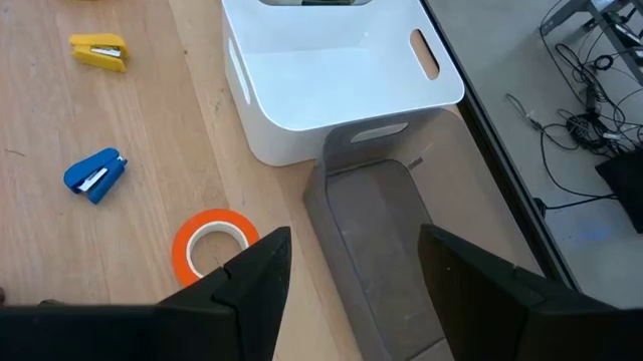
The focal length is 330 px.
Sideways adjustment for the brown bin @ (382, 231)? Reply in plain English.

I'd say 4.6 cm right.

How far must the end effector travel sideways and vertically to aim directly at the white bin @ (332, 69)? Reply in plain English.

Move 0.1 cm left and 4.7 cm up.

Tell me how much farther the gripper must advance to line up with the brown bin @ (382, 231). Reply in plain English.

Something like 17.7 cm.

Quick check: fingertips to the white bin @ (332, 69), along the approach axis, how far? Reply in plain English.

Still 28.0 cm.

